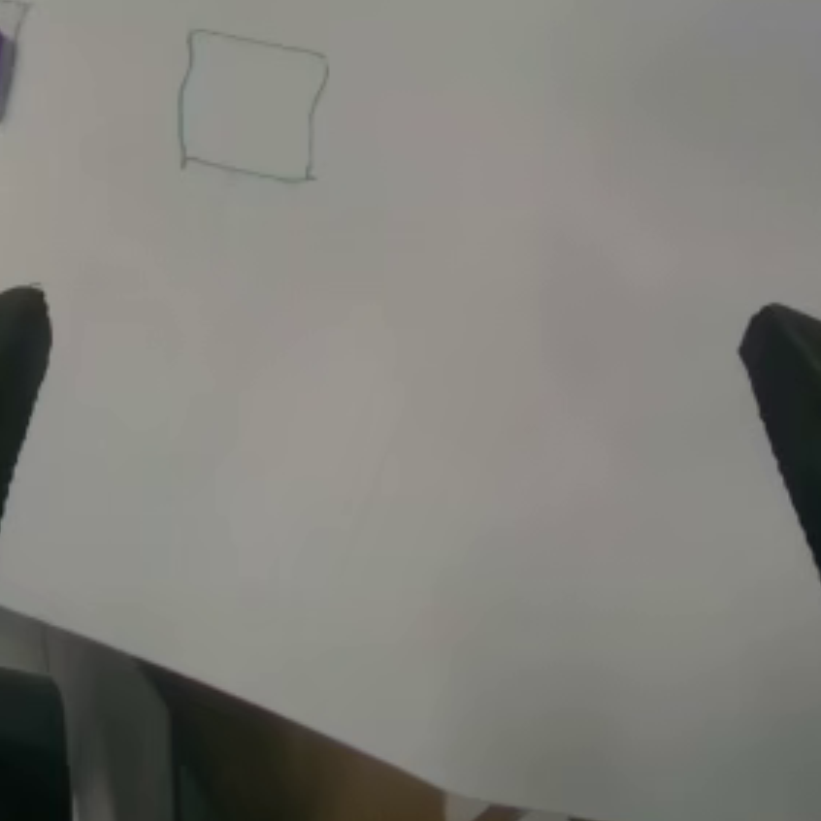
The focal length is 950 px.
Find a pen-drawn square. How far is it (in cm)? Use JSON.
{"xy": [254, 82], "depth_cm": 33.6}
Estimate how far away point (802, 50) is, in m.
0.339
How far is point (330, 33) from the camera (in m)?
0.338
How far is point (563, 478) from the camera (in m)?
0.329
